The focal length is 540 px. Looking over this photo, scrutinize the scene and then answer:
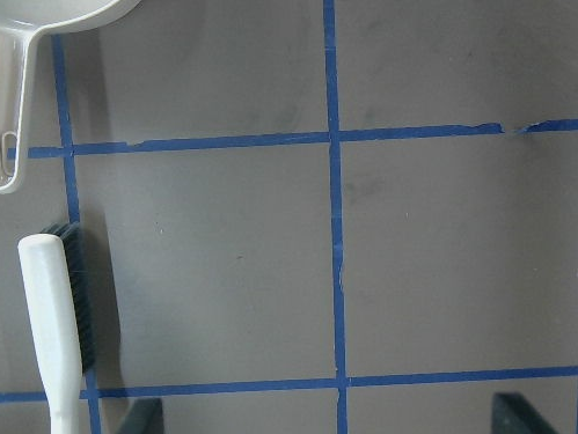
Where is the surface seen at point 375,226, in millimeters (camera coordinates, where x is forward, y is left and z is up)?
(501, -81, -9)

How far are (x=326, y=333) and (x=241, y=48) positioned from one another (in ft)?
0.91

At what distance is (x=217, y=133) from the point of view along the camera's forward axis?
0.49 m

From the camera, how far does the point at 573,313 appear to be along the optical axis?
51.5cm

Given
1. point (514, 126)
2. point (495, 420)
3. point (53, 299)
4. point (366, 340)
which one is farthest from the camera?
point (366, 340)

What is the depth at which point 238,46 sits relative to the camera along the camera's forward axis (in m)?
0.47

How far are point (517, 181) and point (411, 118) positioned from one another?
115 mm

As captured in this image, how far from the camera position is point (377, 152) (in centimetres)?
49.0

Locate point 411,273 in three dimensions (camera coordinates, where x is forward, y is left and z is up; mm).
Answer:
(509, -116, -54)

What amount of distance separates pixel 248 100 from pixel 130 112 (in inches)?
4.24

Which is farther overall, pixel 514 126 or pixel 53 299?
pixel 514 126

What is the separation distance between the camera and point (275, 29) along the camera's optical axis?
18.57 inches

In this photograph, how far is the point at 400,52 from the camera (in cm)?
47.5

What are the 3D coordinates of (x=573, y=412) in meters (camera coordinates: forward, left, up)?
(0.532, -0.283, -0.194)

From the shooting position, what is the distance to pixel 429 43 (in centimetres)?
47.4

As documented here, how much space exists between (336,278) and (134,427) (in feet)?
1.28

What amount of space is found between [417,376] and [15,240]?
0.41 m

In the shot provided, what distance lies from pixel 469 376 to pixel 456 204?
0.565 feet

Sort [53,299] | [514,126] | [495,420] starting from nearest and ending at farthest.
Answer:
1. [495,420]
2. [53,299]
3. [514,126]

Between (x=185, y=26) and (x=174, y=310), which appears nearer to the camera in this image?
(x=185, y=26)

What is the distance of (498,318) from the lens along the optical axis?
0.52 meters

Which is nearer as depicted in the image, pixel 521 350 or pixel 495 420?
pixel 495 420

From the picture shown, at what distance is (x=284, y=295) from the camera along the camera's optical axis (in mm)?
513
